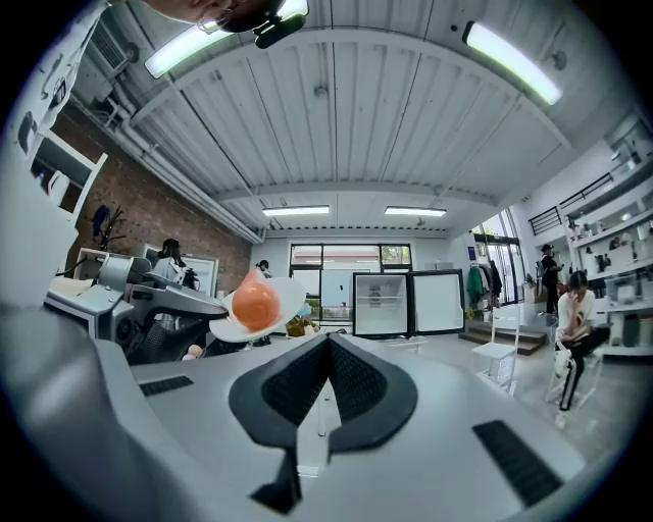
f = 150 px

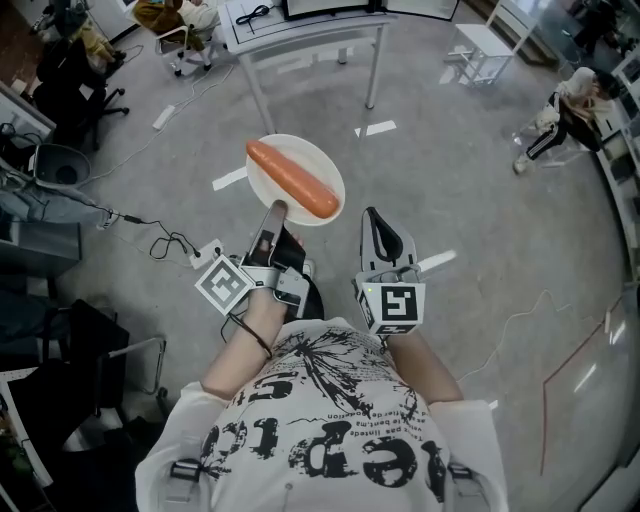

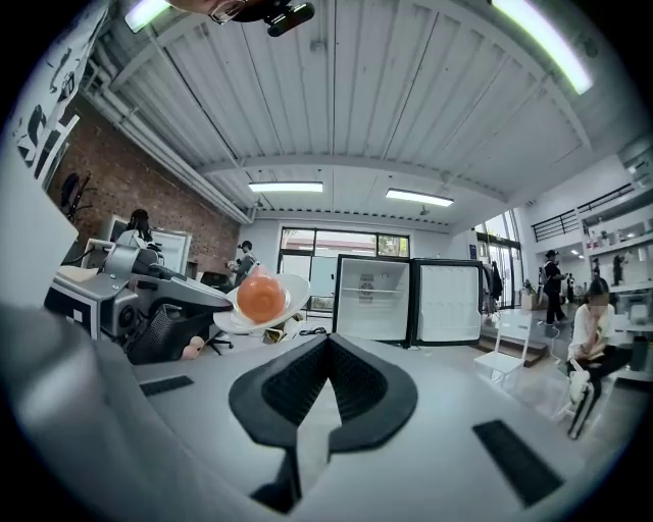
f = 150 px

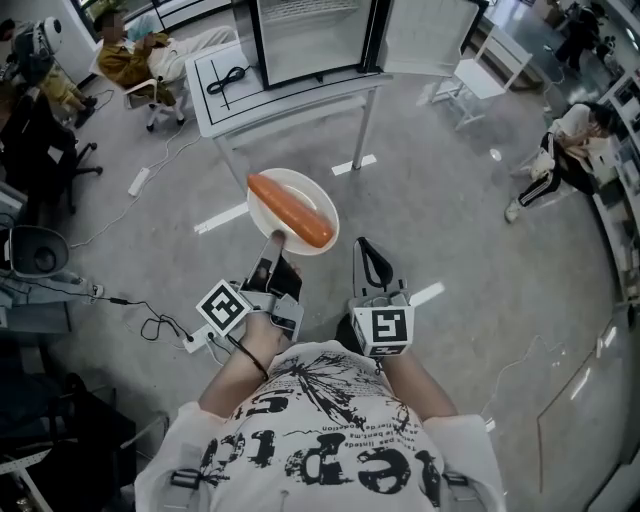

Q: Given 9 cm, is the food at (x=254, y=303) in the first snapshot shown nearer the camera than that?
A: No.
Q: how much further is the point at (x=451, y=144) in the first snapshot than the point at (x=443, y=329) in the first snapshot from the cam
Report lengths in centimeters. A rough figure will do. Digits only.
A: 57
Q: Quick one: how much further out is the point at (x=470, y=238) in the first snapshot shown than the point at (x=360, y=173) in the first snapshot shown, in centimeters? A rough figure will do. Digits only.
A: 170
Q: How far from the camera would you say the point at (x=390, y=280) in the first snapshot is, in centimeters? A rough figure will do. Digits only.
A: 127
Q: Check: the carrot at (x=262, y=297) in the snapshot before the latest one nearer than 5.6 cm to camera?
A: No.
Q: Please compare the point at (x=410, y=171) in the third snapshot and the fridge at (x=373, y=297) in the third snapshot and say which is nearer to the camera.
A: fridge at (x=373, y=297) in the third snapshot
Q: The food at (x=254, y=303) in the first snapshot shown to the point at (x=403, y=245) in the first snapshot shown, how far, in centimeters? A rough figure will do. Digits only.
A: 468
